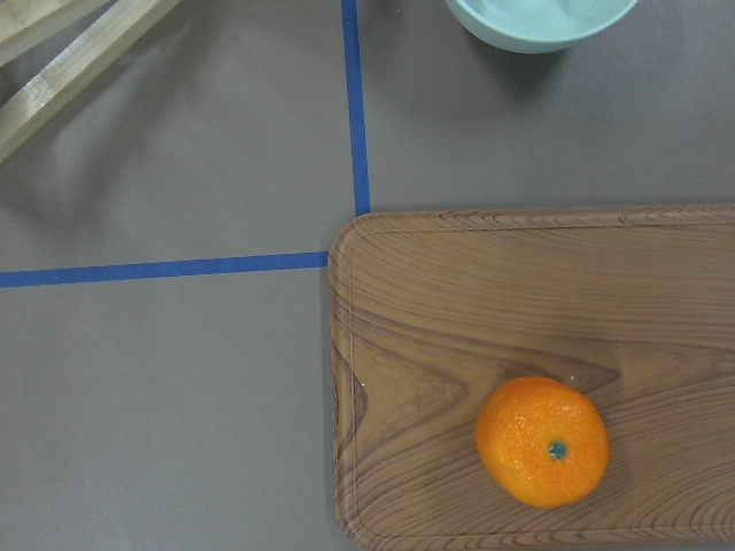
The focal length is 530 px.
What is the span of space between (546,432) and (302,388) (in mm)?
151

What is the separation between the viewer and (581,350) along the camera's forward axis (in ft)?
1.120

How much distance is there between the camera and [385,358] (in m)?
0.340

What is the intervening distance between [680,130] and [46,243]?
0.428 meters

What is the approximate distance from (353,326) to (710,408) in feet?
0.769

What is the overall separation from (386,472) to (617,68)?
0.308 m

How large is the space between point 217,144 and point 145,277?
0.328ft

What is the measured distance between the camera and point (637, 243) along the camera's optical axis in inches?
13.49

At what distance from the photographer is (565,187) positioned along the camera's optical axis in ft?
1.165

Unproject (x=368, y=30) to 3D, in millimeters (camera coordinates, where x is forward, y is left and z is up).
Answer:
(360, 0, 167)

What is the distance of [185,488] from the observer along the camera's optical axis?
34.4 cm

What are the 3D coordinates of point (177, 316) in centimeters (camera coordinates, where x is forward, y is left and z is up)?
(34.9, 12.5, -2.5)

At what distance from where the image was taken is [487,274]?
1.122 ft

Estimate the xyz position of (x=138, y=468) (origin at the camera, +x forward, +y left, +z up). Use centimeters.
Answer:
(34.5, 14.8, -12.3)

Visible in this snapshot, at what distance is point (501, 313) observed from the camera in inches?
13.44

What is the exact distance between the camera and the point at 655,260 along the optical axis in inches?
13.47

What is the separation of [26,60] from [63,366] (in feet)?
0.676

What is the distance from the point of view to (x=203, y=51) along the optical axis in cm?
35.8
